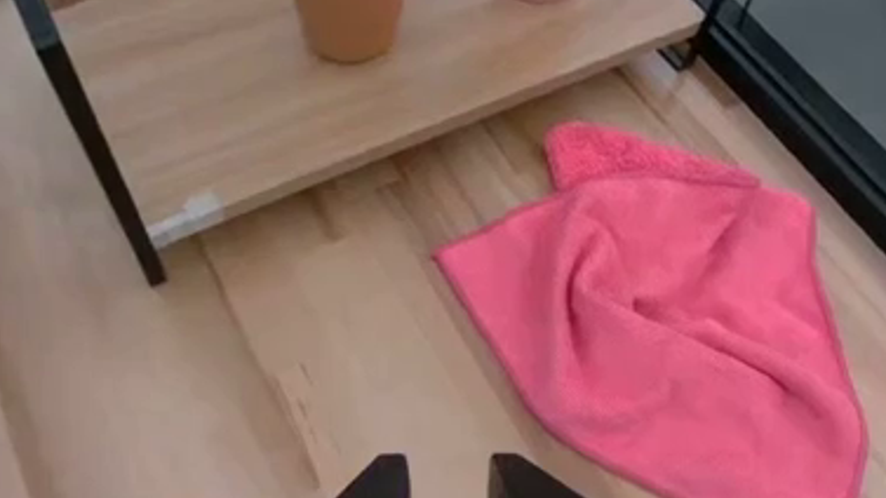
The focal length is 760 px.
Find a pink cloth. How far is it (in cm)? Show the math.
Position in the image: (640, 292)
Edge pixels: (495, 224), (862, 415)
Size in the image = sqrt((862 - 495)^2 + (415 - 224)^2) = 414 px
Actual size: about 23.6 cm
Depth = focal length * actual size / size in the image = 760 * 23.6 / 414 = 43.3 cm
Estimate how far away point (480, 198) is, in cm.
49.6
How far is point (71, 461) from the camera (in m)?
0.409
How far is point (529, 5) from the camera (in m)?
0.515
